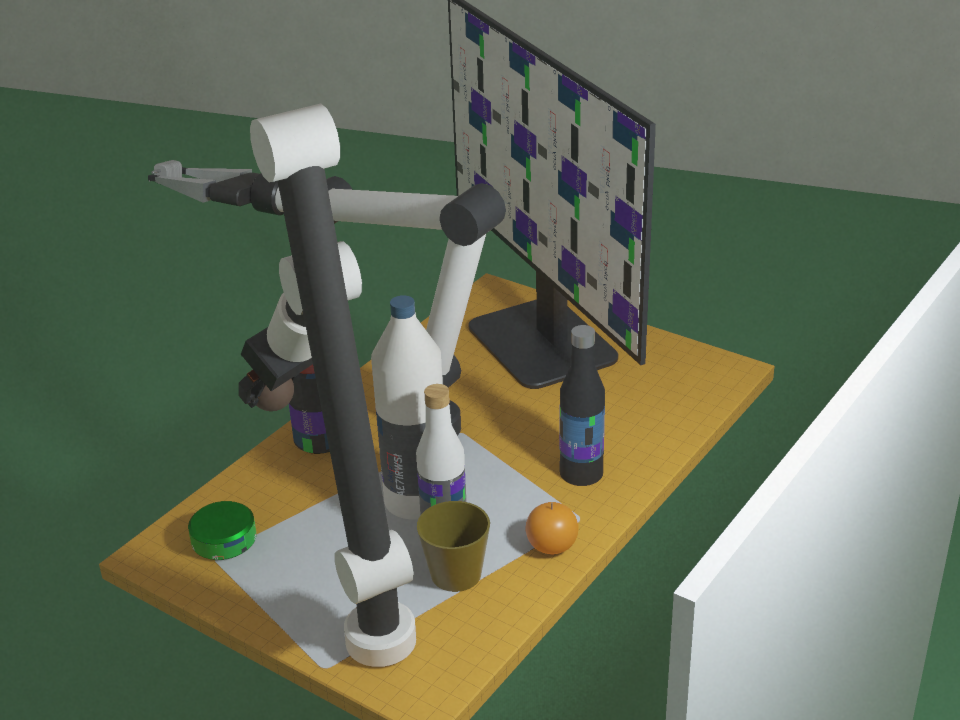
What's the depth to the spot at pixel column 735, row 416 (meters)? Round it. Just the number.
2.0
Figure out the depth difference between the charger at column 168, row 169 and the closer can at column 222, row 530
[meters] Round it. Just the number.
0.3
Depth reading at the monitor at column 554, row 196 (meters)? Round it. Just the number.
2.0
what is distance of the cup at column 454, row 532 to the camera
[meters] Round it. Just the number.
1.7
what depth is the spot at pixel column 319, row 707 at
[meters] Round it. Just the number.
2.4
How far into the scene is the spot at pixel column 463, row 580, counting from the camera (meters)? Round it. Just the number.
1.7
What's the z-distance of the spot at pixel column 203, row 119 from the camera (meters)? Round it. Just the number.
4.5
